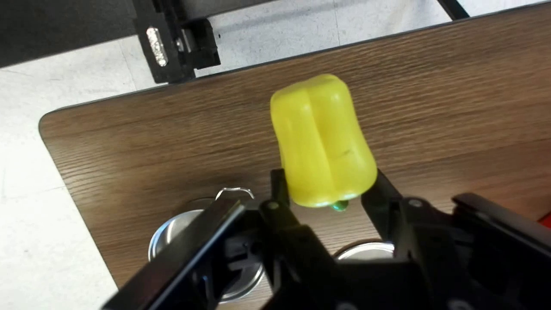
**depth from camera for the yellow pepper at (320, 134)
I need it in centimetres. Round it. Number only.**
15

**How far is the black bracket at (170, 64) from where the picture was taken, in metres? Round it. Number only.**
0.22

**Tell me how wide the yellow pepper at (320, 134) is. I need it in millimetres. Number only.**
41

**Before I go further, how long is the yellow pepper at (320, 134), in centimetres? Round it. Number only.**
7

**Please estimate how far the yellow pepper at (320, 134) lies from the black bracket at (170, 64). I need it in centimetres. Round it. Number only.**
13

